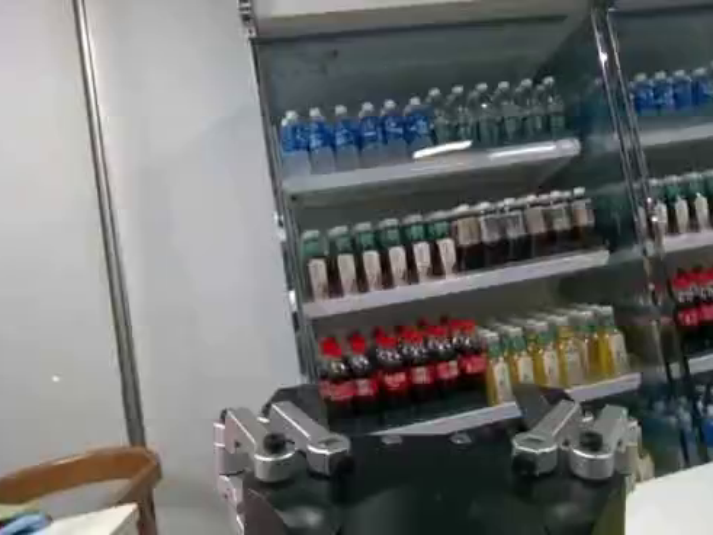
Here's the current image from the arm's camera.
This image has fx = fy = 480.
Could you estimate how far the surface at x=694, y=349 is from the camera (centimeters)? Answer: about 134.6 cm
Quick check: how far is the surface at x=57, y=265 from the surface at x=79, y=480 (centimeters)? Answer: about 76.8 cm
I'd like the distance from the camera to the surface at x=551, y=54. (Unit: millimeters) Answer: about 1487 mm
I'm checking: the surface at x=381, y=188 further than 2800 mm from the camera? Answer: no
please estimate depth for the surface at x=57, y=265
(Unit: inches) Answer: about 70.3 in
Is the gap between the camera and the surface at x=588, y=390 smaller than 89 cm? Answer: no
